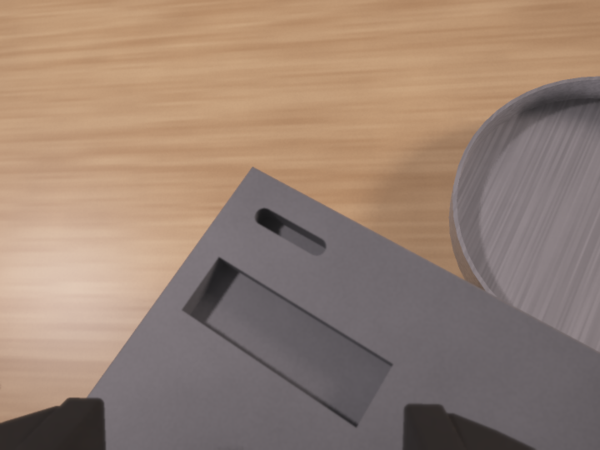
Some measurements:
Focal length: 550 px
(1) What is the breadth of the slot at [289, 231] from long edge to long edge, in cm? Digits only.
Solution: 0.5
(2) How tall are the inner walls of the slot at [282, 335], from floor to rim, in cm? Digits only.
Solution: 0.6
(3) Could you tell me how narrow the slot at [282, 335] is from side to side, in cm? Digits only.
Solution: 1.5
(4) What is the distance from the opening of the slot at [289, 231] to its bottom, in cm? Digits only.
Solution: 0.7
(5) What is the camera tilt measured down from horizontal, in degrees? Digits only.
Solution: 67
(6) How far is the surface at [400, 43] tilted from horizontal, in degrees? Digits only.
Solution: 0
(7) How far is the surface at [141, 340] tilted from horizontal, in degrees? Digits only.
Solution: 0
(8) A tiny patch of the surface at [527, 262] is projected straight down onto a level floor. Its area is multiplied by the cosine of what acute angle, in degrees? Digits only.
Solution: 0
